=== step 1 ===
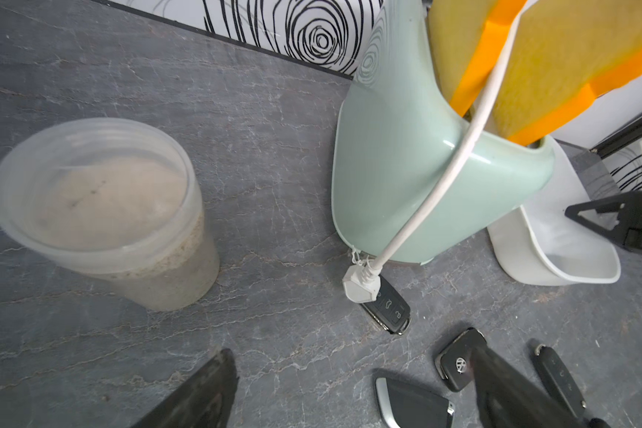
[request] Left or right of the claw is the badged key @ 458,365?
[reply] right
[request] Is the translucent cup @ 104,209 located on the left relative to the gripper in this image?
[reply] yes
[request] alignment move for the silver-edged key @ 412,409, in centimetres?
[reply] right: 5.1, then down: 14.6
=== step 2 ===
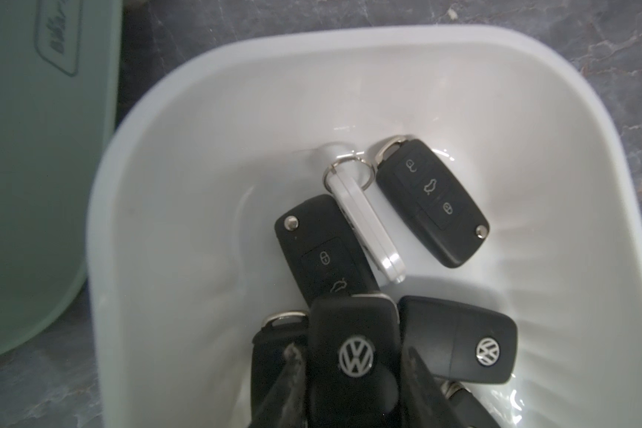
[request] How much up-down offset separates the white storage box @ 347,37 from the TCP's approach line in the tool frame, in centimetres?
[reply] up: 10.0
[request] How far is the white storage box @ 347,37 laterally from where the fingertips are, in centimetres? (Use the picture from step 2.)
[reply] left: 0.2
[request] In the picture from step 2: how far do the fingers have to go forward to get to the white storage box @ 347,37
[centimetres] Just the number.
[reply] 2.9
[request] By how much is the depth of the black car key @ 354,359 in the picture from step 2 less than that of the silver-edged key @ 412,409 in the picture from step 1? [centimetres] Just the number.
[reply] 13.1
